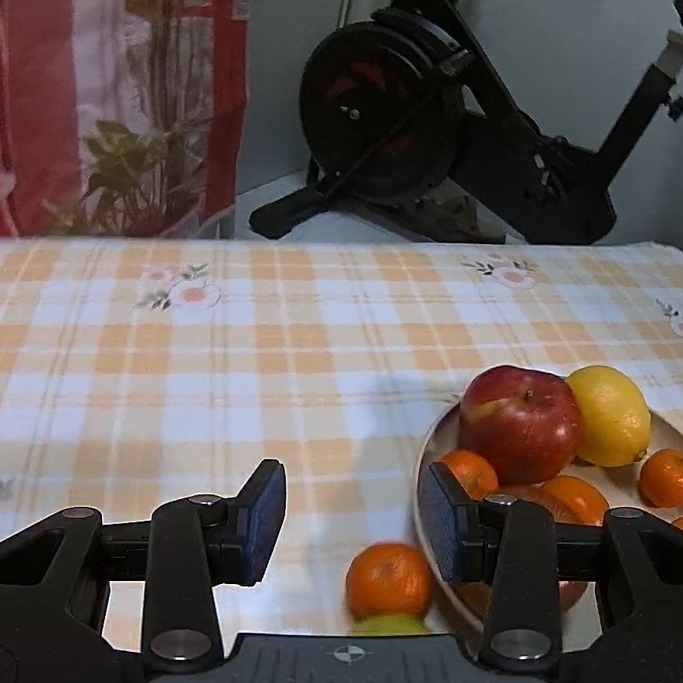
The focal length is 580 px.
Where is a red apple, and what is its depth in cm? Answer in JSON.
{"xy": [518, 416], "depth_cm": 27.4}
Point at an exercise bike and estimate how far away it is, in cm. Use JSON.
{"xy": [390, 130], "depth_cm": 130.6}
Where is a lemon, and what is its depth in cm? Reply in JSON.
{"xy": [609, 399], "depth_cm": 29.8}
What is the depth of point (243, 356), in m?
0.367
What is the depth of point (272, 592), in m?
0.246
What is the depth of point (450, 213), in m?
1.497
